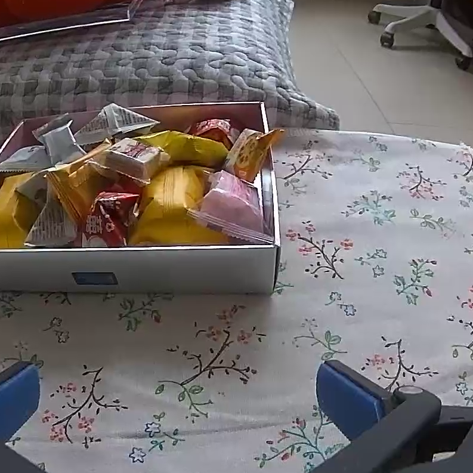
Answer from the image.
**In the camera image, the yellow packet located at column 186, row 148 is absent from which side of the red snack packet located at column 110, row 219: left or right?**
Left

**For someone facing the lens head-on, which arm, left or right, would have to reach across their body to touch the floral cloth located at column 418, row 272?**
Right

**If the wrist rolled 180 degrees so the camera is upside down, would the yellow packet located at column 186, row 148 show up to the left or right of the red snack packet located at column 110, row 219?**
Left

